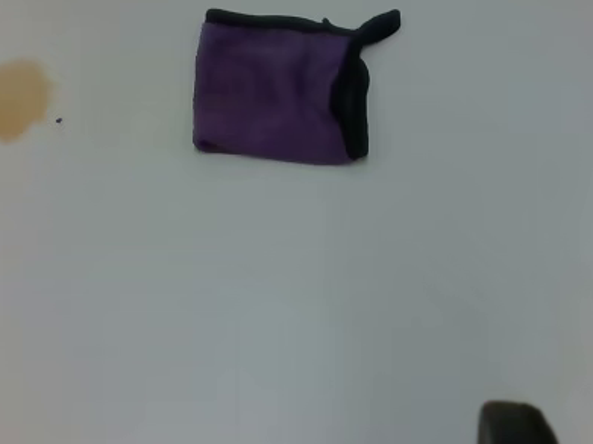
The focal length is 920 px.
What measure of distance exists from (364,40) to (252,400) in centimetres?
26.7

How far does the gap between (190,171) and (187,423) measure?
16.2cm

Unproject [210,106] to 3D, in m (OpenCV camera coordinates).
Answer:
(-0.055, -0.074, 0.591)

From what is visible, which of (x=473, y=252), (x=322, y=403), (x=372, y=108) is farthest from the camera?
(x=372, y=108)

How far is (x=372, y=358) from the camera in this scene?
518 millimetres

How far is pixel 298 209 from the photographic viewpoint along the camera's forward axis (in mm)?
566

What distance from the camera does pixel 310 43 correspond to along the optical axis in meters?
0.623

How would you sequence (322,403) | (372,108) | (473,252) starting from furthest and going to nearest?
(372,108)
(473,252)
(322,403)

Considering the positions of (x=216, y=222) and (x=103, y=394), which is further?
(x=216, y=222)

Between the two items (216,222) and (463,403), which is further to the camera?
(216,222)

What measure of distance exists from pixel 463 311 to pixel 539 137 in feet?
0.453

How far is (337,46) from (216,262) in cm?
17.8

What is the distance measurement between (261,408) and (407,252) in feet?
0.423

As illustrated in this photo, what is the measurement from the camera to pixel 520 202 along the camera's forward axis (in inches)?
22.46

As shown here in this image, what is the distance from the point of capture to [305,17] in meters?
0.643

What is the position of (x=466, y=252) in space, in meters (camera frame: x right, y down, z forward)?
(0.102, 0.018, 0.552)

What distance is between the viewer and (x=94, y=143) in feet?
1.934

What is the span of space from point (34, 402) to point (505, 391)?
257 mm

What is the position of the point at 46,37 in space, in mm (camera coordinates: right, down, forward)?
(-171, -126, 633)

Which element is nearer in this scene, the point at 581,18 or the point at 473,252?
the point at 473,252

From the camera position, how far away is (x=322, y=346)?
521 mm

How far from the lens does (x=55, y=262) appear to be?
54.6 cm

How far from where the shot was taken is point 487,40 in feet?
2.088
